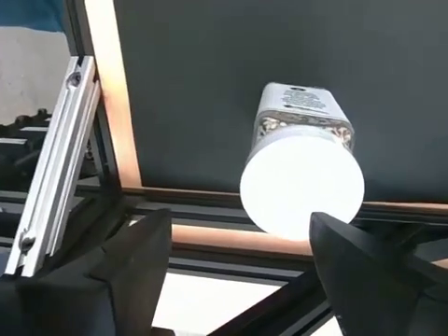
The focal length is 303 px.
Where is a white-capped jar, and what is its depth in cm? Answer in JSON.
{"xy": [301, 159], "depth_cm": 10.5}
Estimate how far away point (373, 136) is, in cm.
19.8
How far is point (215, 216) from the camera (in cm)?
23.5
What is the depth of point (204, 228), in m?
0.246
